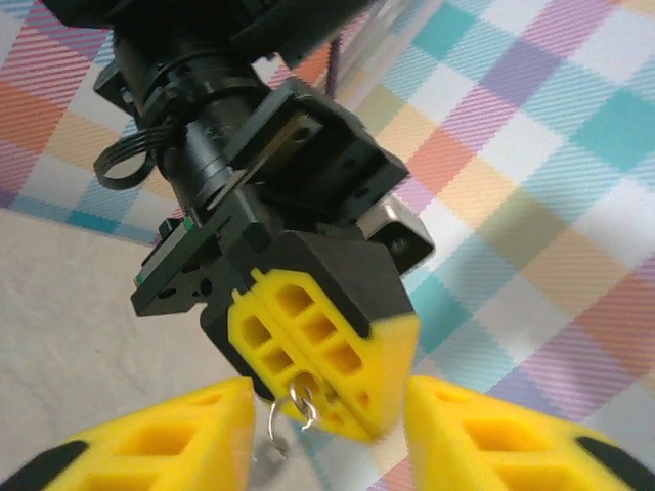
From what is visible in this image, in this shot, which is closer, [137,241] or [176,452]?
[176,452]

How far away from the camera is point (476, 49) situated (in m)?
0.667

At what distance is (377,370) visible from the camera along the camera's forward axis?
4.59 inches

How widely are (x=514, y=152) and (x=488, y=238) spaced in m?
0.135

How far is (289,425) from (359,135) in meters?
0.637

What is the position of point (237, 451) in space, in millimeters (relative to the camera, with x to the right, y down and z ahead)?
(-17, 42, 82)

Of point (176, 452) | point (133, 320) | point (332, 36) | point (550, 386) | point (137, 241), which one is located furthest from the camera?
point (137, 241)

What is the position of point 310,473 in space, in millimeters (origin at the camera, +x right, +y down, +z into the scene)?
(-19, 348, 615)

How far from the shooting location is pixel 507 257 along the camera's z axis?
56.8 cm

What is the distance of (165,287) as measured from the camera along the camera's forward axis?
0.142 meters

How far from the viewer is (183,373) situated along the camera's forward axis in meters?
0.595

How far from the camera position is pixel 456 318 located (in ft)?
1.930

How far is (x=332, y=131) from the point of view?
13.0 cm

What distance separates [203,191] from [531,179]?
21.88 inches

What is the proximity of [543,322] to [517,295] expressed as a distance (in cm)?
4.8

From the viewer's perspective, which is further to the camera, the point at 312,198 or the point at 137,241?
the point at 137,241

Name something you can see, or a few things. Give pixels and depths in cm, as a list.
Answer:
- key (294, 404): 12.8 cm

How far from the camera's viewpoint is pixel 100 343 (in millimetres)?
537
